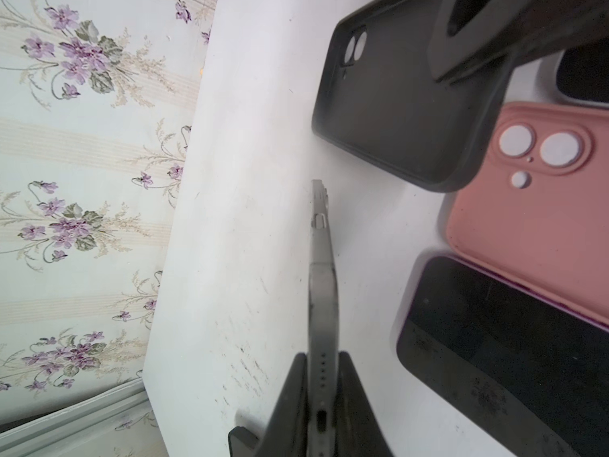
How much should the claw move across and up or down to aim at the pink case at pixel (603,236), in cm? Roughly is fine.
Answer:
12cm right and 3cm up
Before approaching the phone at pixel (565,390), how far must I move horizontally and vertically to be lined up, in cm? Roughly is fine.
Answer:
11cm right and 3cm down
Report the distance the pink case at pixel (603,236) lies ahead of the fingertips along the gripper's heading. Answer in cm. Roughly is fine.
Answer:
4cm
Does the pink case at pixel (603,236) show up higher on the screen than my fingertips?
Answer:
yes
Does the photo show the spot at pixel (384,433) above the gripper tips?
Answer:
no
